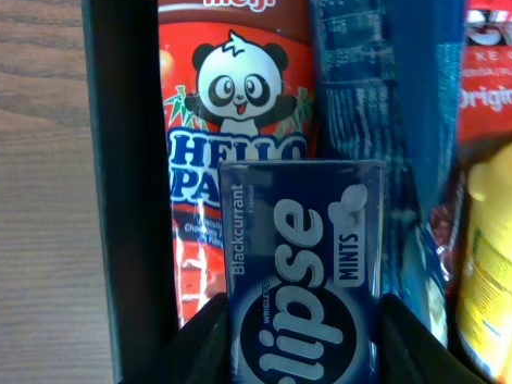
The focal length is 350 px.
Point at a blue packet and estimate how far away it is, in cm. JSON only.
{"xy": [302, 206], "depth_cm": 7.5}
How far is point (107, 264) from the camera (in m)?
0.100
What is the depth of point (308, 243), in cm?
7.6
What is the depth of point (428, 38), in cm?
8.8
